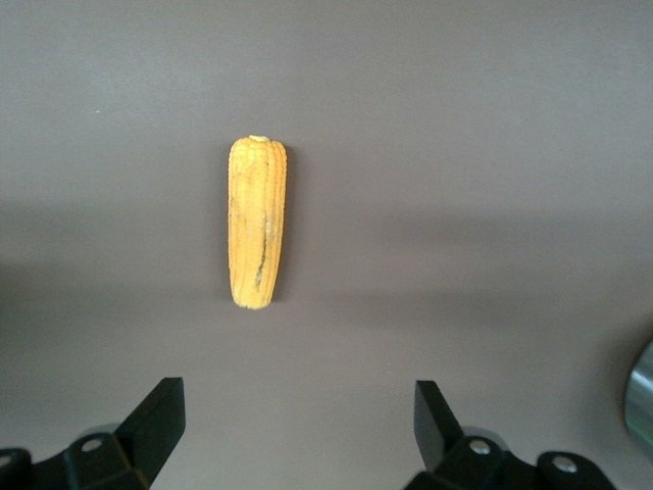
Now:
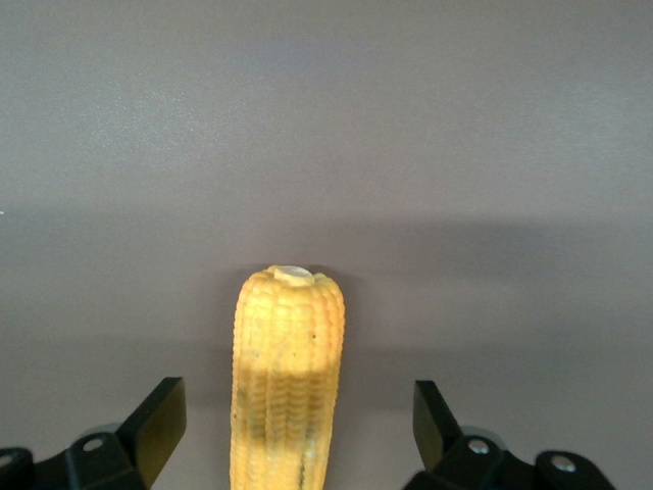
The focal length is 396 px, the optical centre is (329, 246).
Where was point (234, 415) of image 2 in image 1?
[230, 215]
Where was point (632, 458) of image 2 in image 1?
[457, 255]
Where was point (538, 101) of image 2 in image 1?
[394, 42]
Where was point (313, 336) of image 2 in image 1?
[267, 164]
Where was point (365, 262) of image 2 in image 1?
[301, 137]
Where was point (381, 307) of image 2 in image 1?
[311, 164]
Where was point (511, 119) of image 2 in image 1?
[379, 53]
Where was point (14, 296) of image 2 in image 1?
[105, 160]
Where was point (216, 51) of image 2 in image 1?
[215, 15]
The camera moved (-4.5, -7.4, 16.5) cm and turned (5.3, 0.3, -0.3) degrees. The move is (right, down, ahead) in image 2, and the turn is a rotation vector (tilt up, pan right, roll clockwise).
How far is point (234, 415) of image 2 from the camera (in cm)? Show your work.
Match in image 1: (230, 215)
Lens distortion: small
With the camera's turn undone = (230, 215) rotated by (-5.3, -0.3, 0.3) degrees = (228, 251)
Shift in y = 251 - 415 = -164 px
Pixels from centre = 251 - 246 = 5 px
Depth = (focal length · move down - pixels from centre · move ahead) / shift = (396 · (-7.4) - 5 · 16.5) / (-164) = (-2930.4 - 82.5) / (-164) = -3012.9 / (-164) = 18.4 cm
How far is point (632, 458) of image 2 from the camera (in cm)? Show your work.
Match in image 1: (457, 255)
Lens distortion: small
With the camera's turn undone = (457, 255) rotated by (-5.3, -0.3, 0.3) degrees = (455, 292)
Shift in x = 455 - 632 = -177 px
Pixels from centre = 455 - 329 = 126 px
Depth = (focal length · move right - pixels from centre · move ahead) / shift = (396 · (-4.5) - 126 · 16.5) / (-177) = (-1782 - 2079) / (-177) = -3861 / (-177) = 21.8 cm
